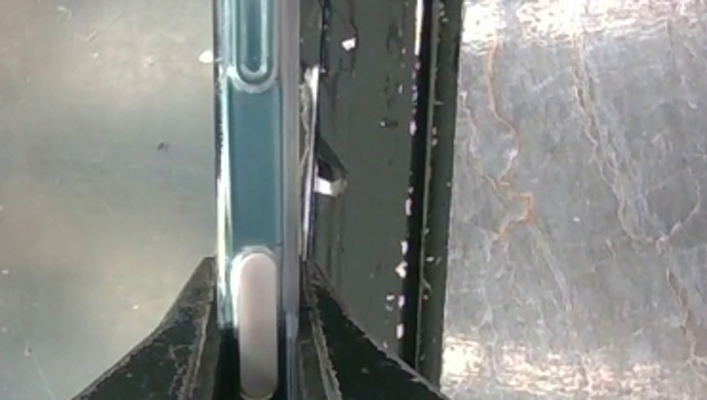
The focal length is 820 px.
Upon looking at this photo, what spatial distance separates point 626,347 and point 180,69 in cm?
31.0

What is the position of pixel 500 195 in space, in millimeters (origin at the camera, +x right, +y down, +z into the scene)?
(71, -3, 415)

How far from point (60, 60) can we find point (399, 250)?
12.01 inches

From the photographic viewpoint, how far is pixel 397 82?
445 millimetres

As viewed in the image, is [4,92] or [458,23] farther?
[4,92]

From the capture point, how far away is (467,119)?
0.425 metres

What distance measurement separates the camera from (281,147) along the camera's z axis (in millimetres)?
104

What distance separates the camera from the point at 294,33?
0.340ft

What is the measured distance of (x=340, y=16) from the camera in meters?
0.464

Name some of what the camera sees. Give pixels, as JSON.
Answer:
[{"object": "clear case", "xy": [258, 8]}]

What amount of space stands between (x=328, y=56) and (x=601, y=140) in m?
0.158

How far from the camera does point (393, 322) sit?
0.439m

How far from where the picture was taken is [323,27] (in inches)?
18.42

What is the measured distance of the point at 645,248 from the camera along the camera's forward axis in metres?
0.380

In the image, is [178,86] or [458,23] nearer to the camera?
[458,23]

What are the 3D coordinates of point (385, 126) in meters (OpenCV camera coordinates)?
(0.016, -0.040, 0.447)

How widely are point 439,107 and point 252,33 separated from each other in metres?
0.339

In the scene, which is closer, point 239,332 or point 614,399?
point 239,332
